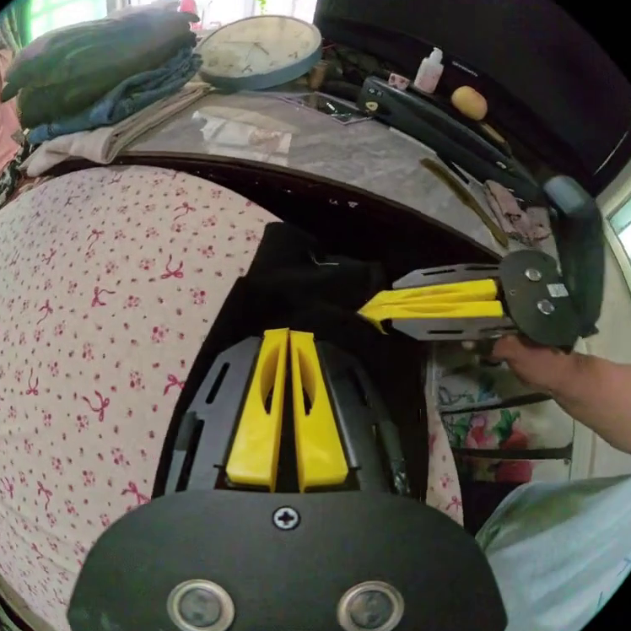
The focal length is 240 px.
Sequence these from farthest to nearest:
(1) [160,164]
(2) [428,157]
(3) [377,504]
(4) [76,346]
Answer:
1. (2) [428,157]
2. (1) [160,164]
3. (4) [76,346]
4. (3) [377,504]

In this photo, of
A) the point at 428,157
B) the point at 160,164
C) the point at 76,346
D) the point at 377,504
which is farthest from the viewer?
the point at 428,157

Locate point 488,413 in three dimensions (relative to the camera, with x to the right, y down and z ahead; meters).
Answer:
(0.549, 0.287, 0.593)

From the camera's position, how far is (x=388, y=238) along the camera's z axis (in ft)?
1.30

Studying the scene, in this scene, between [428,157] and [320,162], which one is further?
[428,157]

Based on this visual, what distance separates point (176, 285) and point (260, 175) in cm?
22.6

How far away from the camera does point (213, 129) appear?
0.34 meters

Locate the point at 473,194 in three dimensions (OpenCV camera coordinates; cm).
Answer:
(36.7, -28.1, 44.7)

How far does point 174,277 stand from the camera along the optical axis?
0.24 m

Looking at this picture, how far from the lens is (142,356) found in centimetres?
20.2

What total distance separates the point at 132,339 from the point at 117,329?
25 millimetres

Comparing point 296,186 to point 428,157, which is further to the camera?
point 428,157

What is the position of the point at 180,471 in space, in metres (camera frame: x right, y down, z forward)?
(-0.039, 0.046, 0.053)

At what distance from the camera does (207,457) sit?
58 millimetres

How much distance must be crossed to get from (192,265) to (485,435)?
0.85m

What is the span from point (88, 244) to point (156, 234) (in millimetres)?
115

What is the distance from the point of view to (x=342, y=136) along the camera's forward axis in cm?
40.6

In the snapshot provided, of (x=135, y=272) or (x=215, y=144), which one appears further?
(x=215, y=144)

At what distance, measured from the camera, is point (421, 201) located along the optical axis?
366 millimetres

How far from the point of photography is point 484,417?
0.60 meters

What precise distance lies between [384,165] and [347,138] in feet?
0.33

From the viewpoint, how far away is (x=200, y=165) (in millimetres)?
324

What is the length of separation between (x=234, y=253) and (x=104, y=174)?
35.6 centimetres
